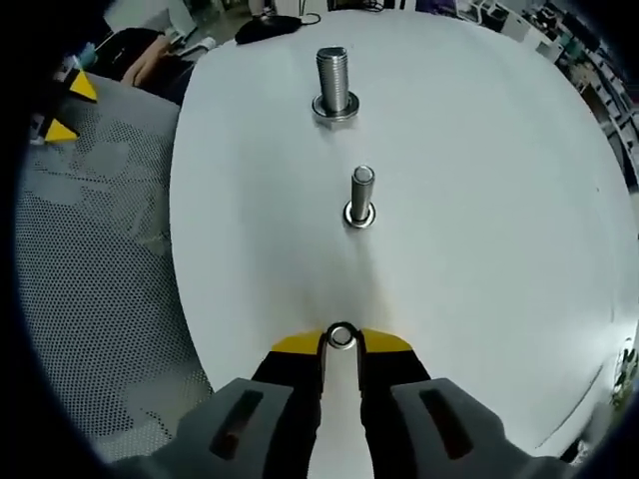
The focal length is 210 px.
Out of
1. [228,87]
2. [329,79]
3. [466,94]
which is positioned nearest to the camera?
[329,79]

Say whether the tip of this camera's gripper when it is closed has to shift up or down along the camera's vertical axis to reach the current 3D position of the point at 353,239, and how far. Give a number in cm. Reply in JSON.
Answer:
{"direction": "up", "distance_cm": 5.5}

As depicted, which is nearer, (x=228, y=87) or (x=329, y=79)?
(x=329, y=79)

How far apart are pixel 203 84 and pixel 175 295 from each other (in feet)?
0.91

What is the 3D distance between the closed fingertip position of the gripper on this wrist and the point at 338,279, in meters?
0.03

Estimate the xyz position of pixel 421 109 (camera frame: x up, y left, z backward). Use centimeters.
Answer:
(11.9, -8.1, -15.3)

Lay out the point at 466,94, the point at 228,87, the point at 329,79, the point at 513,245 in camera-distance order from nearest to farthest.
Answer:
1. the point at 329,79
2. the point at 513,245
3. the point at 466,94
4. the point at 228,87

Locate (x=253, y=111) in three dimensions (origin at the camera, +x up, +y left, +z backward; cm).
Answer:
(12.4, 7.7, -16.6)

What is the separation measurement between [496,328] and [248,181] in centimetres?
22.7

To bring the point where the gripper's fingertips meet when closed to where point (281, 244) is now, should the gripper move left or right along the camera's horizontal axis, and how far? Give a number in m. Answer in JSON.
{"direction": "left", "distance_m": 0.046}

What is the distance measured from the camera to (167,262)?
167 millimetres

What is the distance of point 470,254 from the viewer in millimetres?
128

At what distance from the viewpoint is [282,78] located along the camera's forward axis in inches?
6.82

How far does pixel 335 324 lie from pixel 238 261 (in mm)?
81

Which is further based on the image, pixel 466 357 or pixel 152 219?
pixel 152 219

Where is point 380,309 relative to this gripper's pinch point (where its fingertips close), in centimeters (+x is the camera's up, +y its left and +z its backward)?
(1.1, -1.9, 0.0)

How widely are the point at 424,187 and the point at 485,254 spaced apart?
0.07 metres

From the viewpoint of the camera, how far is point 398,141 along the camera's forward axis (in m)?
0.15

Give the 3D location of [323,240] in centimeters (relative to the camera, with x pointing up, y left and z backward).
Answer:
(-0.1, 0.6, -13.8)

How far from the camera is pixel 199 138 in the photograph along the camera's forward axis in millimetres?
167

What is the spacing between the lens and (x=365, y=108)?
0.16 metres

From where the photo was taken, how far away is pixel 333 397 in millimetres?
119

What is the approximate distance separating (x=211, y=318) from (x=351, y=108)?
192 mm

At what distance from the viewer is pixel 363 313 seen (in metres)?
0.13

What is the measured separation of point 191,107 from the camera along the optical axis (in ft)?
0.60

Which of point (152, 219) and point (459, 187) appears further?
point (152, 219)

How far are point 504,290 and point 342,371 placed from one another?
0.14m
